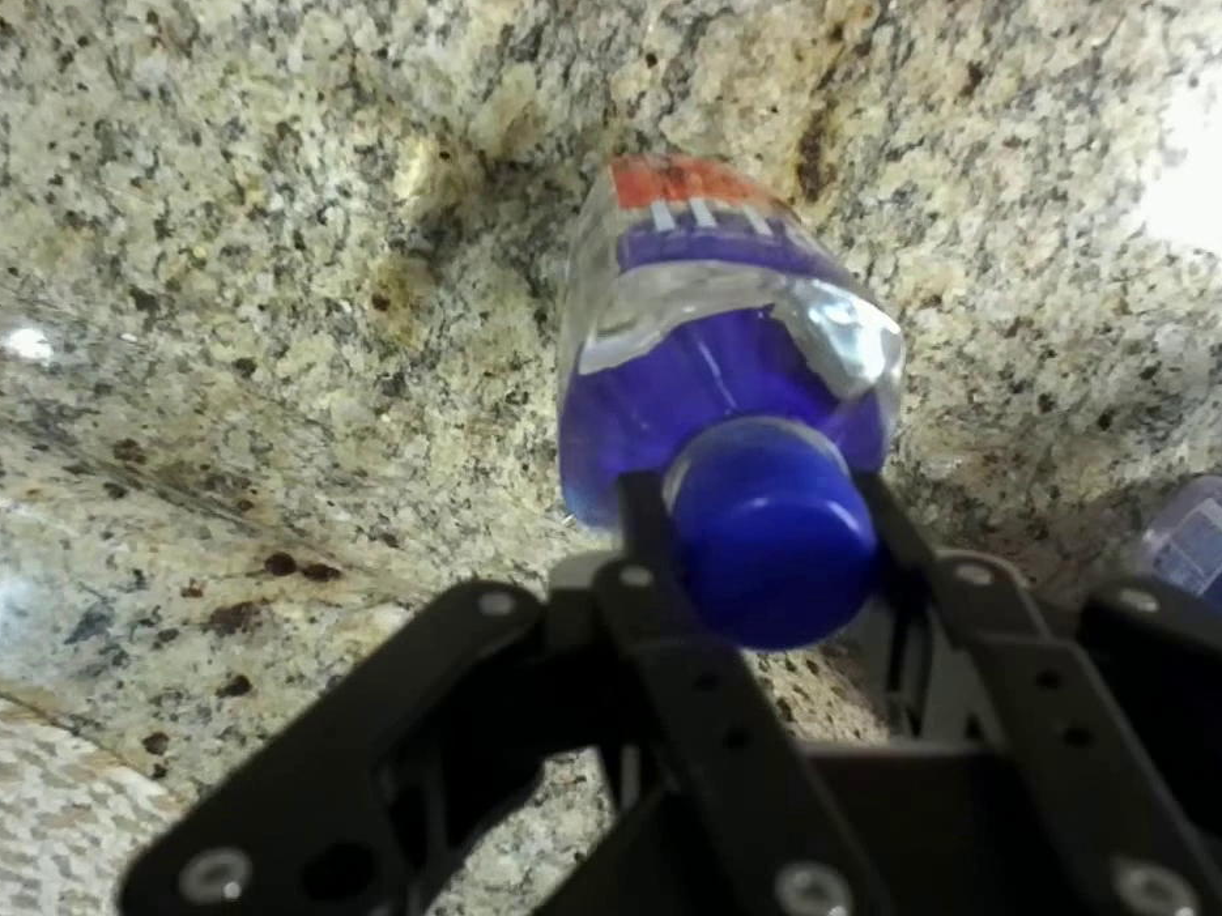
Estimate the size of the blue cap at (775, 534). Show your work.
Actual size ≈ 3.7 cm
Edges: (748, 419), (801, 644)
Size in the image = √((801 − 748)² + (644 − 419)²) = 231 px
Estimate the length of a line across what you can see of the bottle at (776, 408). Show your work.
Actual size ≈ 6.4 cm
Edges: (560, 382), (893, 423)
Size in the image = √((893 − 560)² + (423 − 382)²) = 336 px
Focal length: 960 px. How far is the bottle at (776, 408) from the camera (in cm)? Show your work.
Distance from the camera = focal length × actual size ÷ size in the image = 960 × 6.4 ÷ 336 = 18.3 cm
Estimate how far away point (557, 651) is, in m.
0.119
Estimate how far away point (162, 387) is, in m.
0.338
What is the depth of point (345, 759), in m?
0.092
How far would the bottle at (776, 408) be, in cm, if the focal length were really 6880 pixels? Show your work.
Distance from the camera = focal length × actual size ÷ size in the image = 6880 × 6.4 ÷ 336 = 131.0 cm
